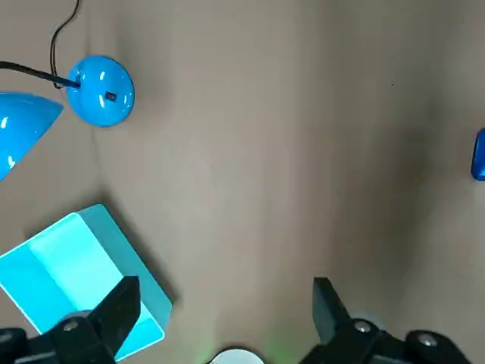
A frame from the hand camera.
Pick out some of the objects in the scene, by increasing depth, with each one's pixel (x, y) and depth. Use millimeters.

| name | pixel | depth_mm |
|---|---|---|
| dark blue object | [24, 117] | 300 |
| blue desk lamp | [100, 91] | 588 |
| dark blue object | [105, 96] | 590 |
| light blue box | [69, 267] | 707 |

